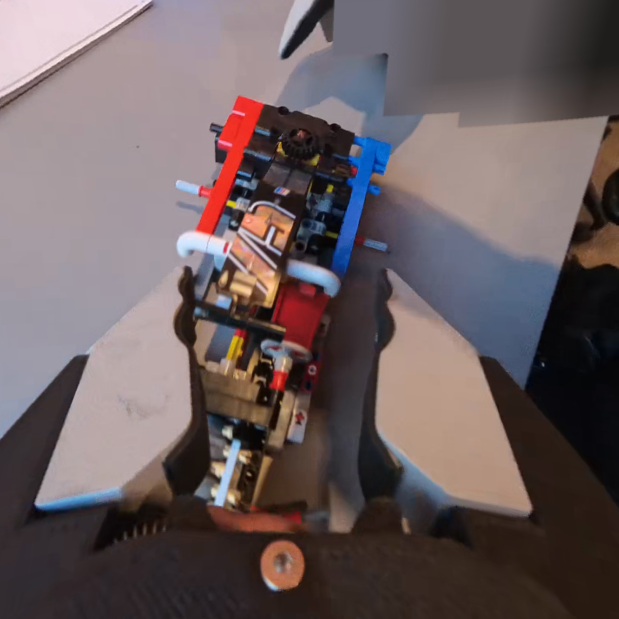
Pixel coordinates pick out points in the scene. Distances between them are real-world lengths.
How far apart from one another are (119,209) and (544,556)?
0.252 metres

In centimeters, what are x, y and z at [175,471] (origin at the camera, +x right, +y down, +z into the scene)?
(-2.5, 3.0, 6.8)

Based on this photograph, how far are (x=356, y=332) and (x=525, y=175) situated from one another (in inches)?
7.78

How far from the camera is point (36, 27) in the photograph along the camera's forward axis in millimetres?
262

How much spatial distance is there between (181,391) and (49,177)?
8.92 inches

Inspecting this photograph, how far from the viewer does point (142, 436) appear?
0.069 meters

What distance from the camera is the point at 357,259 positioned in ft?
0.818

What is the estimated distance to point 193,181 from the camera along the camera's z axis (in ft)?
0.807

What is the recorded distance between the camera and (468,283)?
0.849ft

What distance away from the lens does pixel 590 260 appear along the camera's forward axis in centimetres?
121.5

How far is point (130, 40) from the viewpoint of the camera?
27.8 cm

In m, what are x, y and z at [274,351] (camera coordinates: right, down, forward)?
(-0.016, 0.018, 0.162)

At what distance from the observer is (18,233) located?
0.691 feet

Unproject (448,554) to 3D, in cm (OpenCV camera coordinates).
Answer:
(1.9, 3.3, 5.3)

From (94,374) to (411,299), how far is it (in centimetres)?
8.6

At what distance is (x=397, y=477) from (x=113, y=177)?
24.9 centimetres

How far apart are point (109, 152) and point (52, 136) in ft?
0.128

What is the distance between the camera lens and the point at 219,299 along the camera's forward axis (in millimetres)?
153
